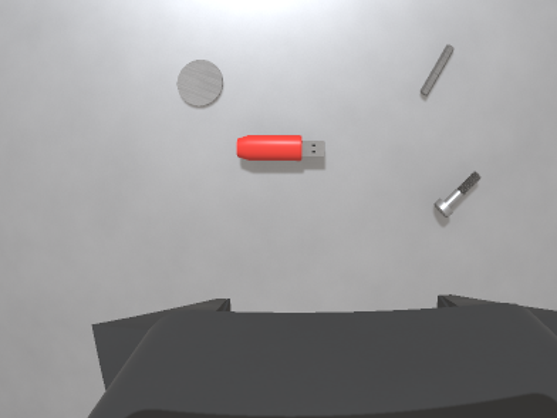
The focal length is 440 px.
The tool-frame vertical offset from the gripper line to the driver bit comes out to 92 millimetres up.
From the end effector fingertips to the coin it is 145 millimetres.
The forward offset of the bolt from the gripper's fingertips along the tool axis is 92 millimetres.
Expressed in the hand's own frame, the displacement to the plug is 25 millimetres to the left, 48 millimetres up and 85 millimetres forward.
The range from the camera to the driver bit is 232 millimetres.
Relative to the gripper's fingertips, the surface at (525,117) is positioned 122 millimetres to the right, 68 millimetres up and 103 millimetres forward.
